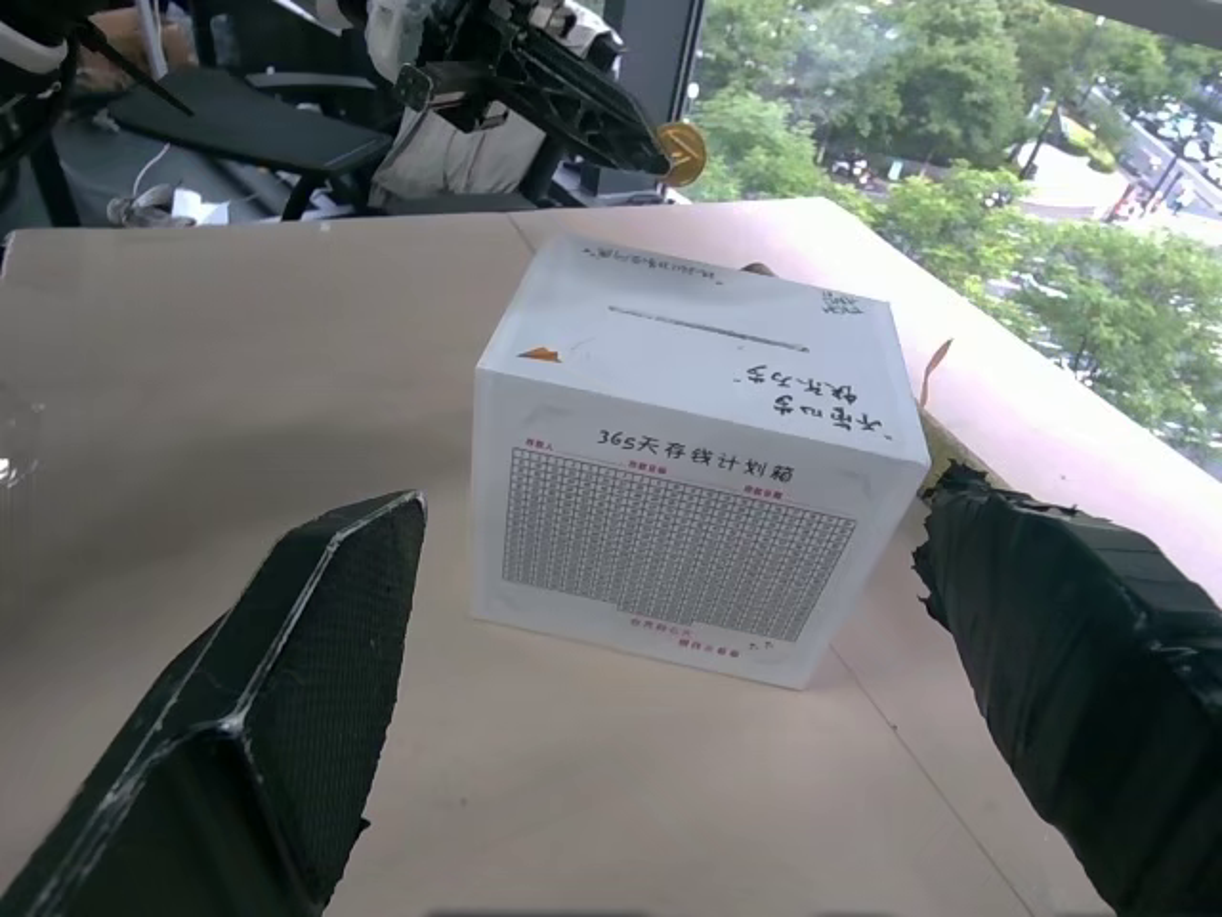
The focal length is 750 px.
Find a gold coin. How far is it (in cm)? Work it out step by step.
Pixel: (680, 142)
Endpoints: (680, 124), (687, 184)
Span in the image = sqrt((687 - 680)**2 + (184 - 124)**2) = 60 px
Physical span ~ 2.6 cm
Distance from the camera = focal length * physical span / span in the image = 750 * 2.6 / 60 = 32.5 cm
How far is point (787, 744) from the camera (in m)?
0.33
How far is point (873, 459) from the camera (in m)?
0.27
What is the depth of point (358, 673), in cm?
7.8
